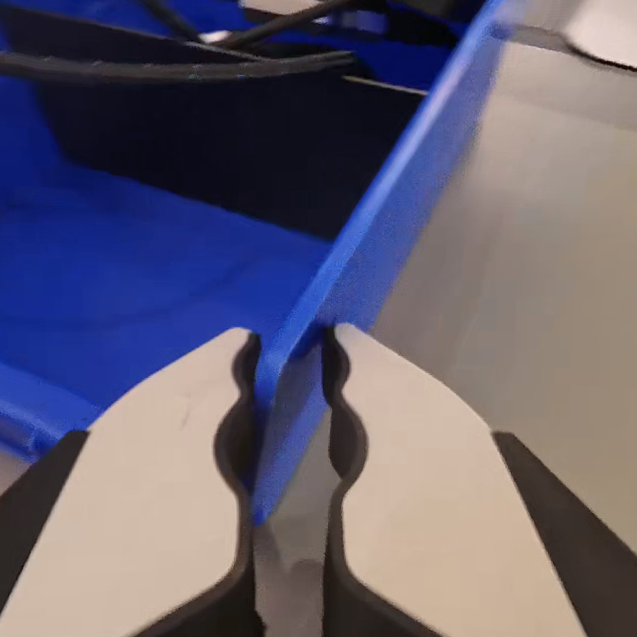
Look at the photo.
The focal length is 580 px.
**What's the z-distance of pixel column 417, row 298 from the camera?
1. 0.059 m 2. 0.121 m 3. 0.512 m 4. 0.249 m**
4. 0.249 m

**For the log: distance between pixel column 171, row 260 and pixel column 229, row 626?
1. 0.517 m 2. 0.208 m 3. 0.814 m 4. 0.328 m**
2. 0.208 m

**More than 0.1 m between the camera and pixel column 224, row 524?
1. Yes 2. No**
2. No

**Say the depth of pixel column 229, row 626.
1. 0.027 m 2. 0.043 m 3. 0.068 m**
3. 0.068 m

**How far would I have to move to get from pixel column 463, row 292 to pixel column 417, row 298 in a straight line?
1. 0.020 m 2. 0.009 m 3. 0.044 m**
1. 0.020 m

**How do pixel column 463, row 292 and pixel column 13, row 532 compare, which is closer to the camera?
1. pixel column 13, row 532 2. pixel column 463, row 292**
1. pixel column 13, row 532

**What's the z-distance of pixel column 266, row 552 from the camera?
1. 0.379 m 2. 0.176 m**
2. 0.176 m

